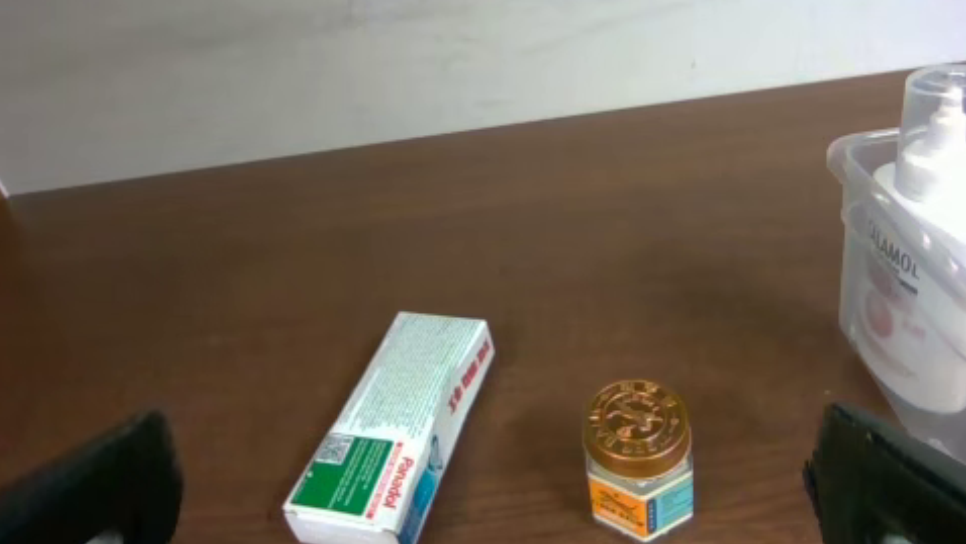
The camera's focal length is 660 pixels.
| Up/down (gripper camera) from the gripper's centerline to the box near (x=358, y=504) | Down |
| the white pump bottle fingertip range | 9 inches |
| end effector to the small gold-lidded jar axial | 4 inches |
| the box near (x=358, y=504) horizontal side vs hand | Left |
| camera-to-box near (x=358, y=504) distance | 10 inches |
